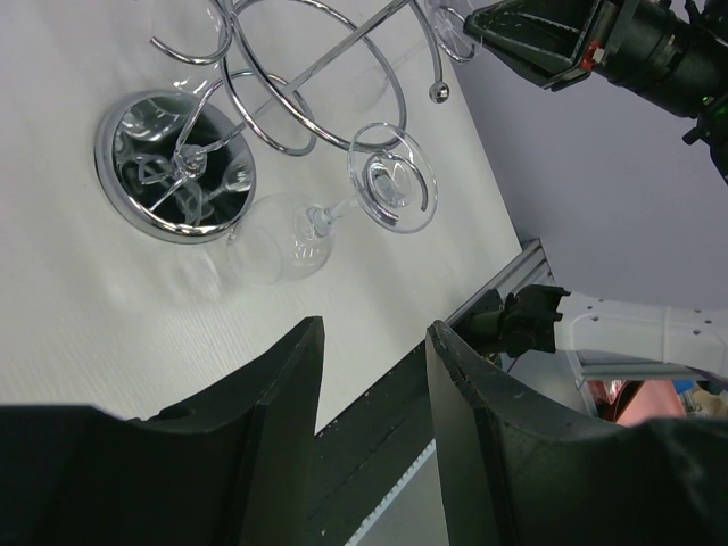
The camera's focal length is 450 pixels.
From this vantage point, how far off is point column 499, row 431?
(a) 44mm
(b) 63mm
b
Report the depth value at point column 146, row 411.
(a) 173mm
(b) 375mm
b
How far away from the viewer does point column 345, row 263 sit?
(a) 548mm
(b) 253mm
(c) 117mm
a
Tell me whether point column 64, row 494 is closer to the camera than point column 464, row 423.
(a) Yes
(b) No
a
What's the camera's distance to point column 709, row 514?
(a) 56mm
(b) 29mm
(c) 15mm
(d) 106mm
b
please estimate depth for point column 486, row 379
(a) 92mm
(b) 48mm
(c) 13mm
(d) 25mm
a
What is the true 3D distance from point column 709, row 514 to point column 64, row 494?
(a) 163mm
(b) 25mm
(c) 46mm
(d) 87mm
c
